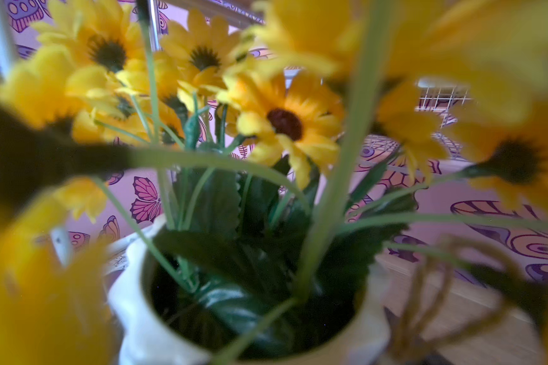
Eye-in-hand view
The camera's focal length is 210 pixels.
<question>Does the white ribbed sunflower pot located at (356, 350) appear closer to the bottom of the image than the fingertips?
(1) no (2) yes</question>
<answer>(2)</answer>
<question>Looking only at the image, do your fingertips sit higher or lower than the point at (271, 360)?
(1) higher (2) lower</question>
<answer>(1)</answer>
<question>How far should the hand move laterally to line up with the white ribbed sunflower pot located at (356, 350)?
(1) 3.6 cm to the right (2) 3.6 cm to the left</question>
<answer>(1)</answer>
